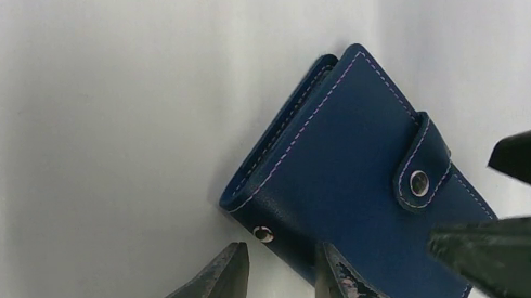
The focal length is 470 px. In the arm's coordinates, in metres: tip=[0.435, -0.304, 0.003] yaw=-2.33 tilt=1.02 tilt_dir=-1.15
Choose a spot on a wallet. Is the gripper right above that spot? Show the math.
Wallet: pixel (349, 181)
Going straight down, the gripper lands at: (275, 252)
Offset right in the picture ≈ 0.023 m
Offset up in the picture ≈ 0.023 m
Picture right, in the arm's axes = (cos(yaw), sin(yaw)) = (cos(-2.33), sin(-2.33)) = (-0.688, -0.725)
Picture up, in the arm's axes = (-sin(yaw), cos(yaw)) = (0.725, -0.688)
Move = offset right × picture right + offset up × picture up = 0.023 × (-0.688, -0.725) + 0.023 × (0.725, -0.688) = (0.001, -0.032) m
Goal = tip + move = (0.435, -0.304) + (0.001, -0.032) = (0.436, -0.336) m
Length of the move = √(0.001² + (-0.032)²) = 0.032 m
Lined up (within 0.02 m)? 0.032 ≥ 0.02, so no
